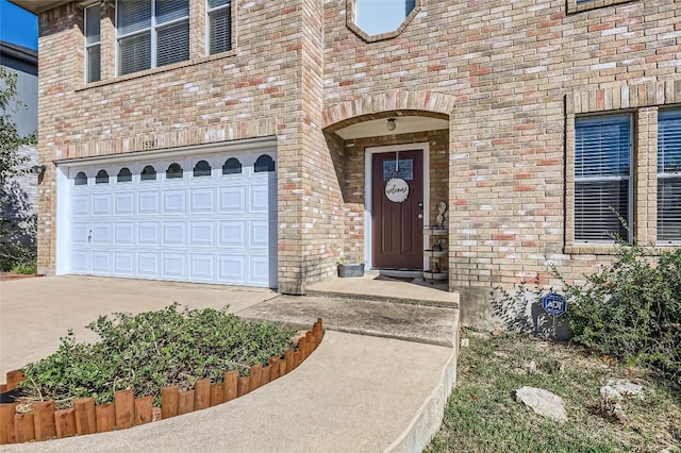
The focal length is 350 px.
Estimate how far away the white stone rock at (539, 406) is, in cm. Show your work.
Edge pixels: (515, 390), (567, 414)
True size ≈ 43.4 cm
Size in pixels = √((567 − 515)² + (414 − 390)²) = 57 px
Depth = focal length × true size / size in pixels = 350 × 43.4 / 57 = 266.5 cm
